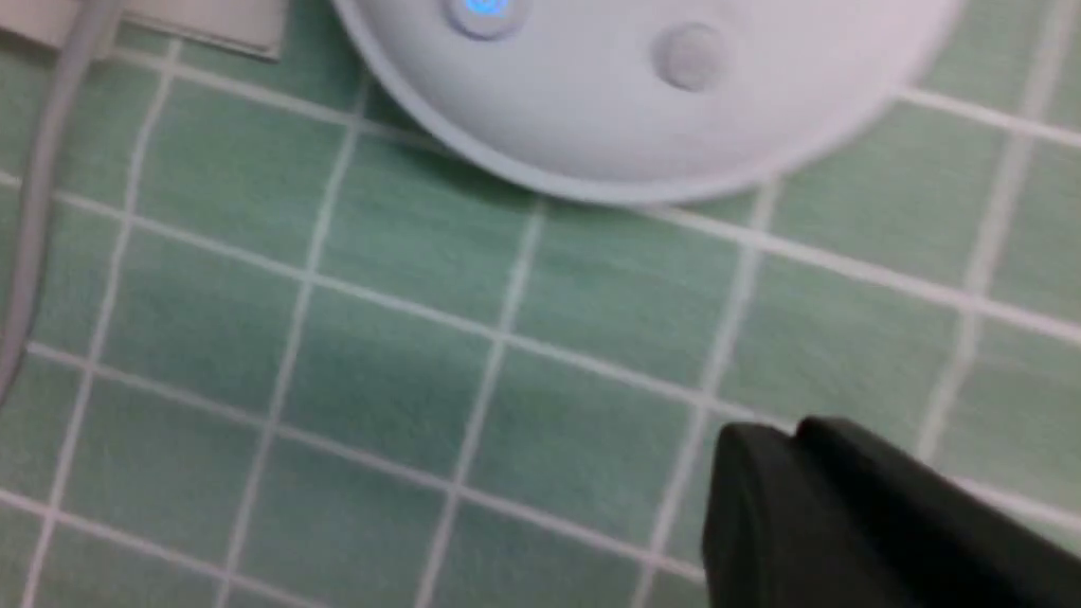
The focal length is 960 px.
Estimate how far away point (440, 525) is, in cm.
23.5
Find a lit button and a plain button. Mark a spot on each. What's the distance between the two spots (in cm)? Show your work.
Lit button: pixel (484, 1), depth ≈ 19.4 cm
Plain button: pixel (691, 55), depth ≈ 19.0 cm
Gap in the image plane ≈ 4.2 cm
Depth gap = 19.4 - 19.0 = 0.4 cm
Straight-line distance = sqrt(gap in the image plane^2 + depth gap^2) = sqrt(4.2^2 + 0.4^2) = 4.2 cm
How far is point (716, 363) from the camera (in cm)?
22.3
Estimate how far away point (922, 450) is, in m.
0.219
